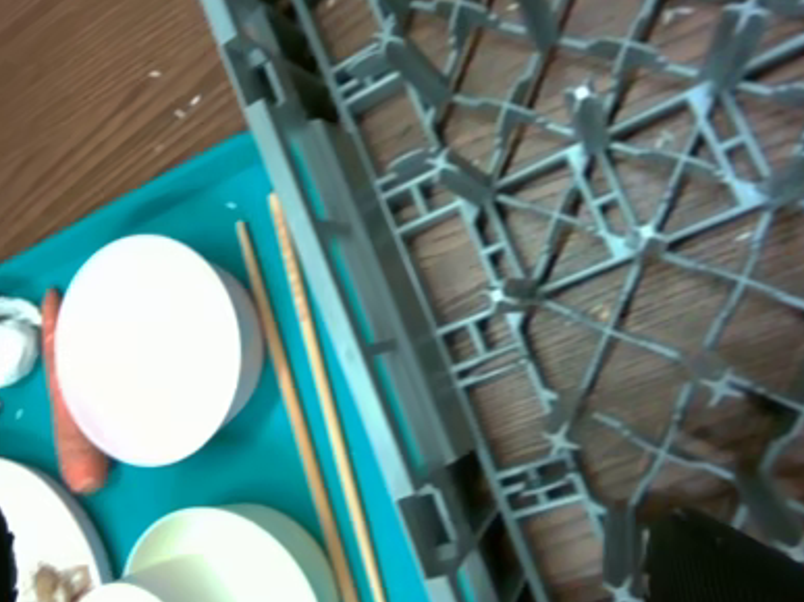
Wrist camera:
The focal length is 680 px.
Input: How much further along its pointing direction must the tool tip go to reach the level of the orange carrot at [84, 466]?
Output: around 245 mm
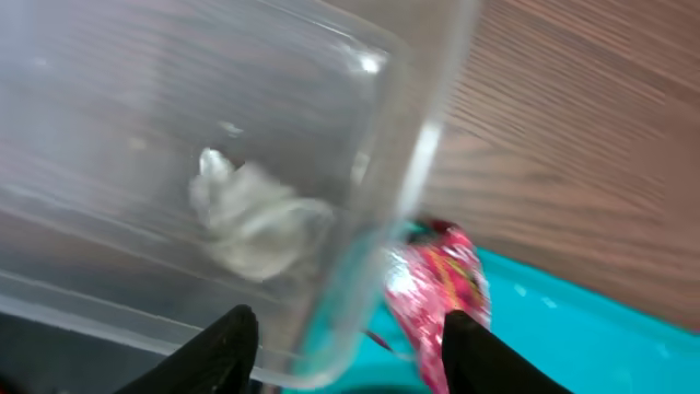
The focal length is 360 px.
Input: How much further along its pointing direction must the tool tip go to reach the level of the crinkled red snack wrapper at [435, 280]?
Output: around 118 mm
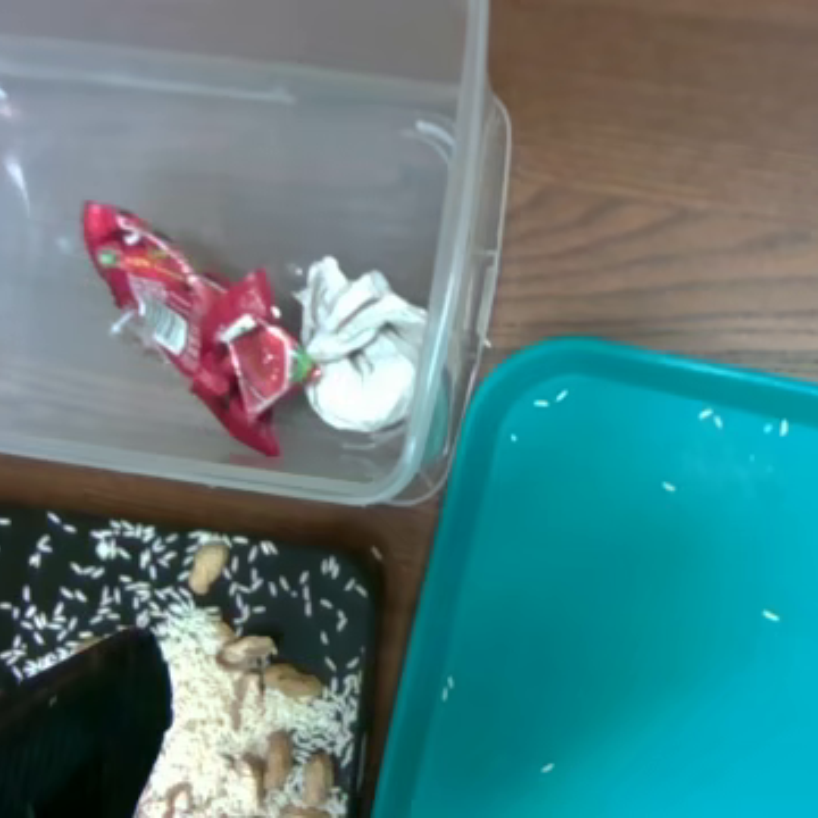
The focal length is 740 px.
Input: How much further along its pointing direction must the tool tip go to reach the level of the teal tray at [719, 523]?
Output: around 190 mm
